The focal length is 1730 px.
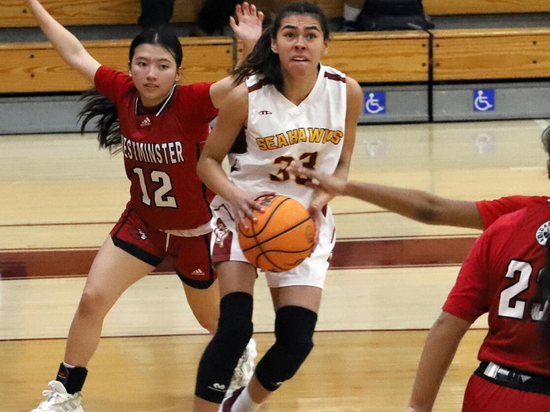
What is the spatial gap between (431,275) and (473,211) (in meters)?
5.70

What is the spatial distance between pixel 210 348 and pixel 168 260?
5127mm

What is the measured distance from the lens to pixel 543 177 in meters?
14.3

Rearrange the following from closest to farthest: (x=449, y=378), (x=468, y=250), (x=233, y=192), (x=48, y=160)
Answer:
(x=233, y=192), (x=449, y=378), (x=468, y=250), (x=48, y=160)

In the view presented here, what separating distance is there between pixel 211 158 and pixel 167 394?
4.46ft

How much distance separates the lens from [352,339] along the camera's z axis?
8.47 meters

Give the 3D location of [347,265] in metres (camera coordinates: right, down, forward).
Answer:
(0.45, 0.37, 10.67)

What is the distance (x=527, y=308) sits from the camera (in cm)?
403

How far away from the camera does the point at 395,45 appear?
1913 cm

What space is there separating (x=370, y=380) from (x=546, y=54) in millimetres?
12309

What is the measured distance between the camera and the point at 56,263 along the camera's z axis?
10987 millimetres

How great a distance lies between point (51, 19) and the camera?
814 centimetres

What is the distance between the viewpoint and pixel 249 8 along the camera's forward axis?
7.95 meters

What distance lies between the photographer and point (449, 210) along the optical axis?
455cm

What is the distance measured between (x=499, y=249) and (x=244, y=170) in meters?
2.69

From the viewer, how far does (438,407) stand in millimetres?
7108

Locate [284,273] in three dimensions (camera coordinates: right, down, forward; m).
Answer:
(0.04, 0.26, 6.55)

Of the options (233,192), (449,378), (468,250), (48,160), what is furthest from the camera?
(48,160)

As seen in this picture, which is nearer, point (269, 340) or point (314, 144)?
point (314, 144)

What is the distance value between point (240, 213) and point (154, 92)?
128 centimetres

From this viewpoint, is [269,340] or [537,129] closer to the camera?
[269,340]

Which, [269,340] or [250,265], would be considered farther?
[269,340]

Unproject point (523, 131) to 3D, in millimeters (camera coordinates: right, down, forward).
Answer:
(2628, -786, 18292)
